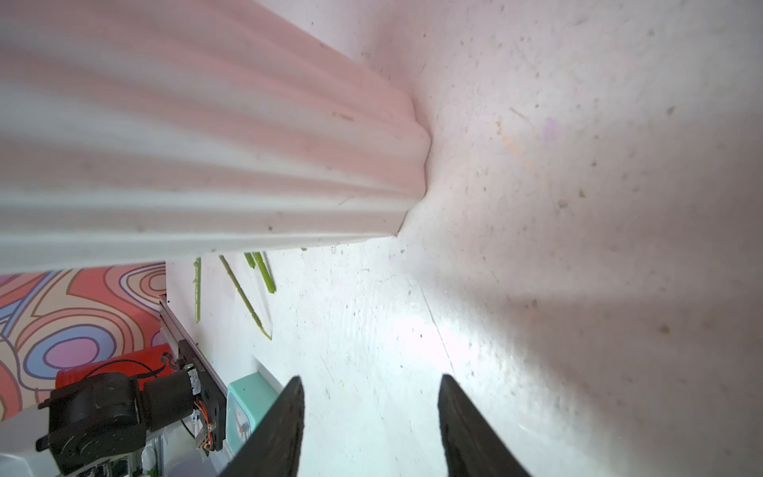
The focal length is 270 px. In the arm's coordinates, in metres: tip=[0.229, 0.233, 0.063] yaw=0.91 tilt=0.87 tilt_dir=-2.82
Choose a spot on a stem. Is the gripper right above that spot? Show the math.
Stem: at (250, 303)
Spot straight below the gripper: (438, 343)
Error right in the picture ≈ -0.216 m
Error up in the picture ≈ -0.021 m (measured parallel to the ground, though from here the point appears above the landing spot)
Picture right, in the arm's axes = (cos(yaw), sin(yaw)) = (cos(0.91), sin(0.91)) = (0.614, 0.790)
Picture up, in the arm's axes = (-sin(yaw), cos(yaw)) = (-0.790, 0.614)
Move = error right · picture right + error up · picture up = -0.216 · (0.614, 0.790) + (-0.021) · (-0.790, 0.614) = (-0.116, -0.184) m
Target = tip + move = (0.229, 0.233) + (-0.116, -0.184) = (0.113, 0.049) m
Distance to move = √((-0.116)² + (-0.184)²) = 0.218 m
Lined up (within 0.02 m)? 0.218 ≥ 0.02, so no
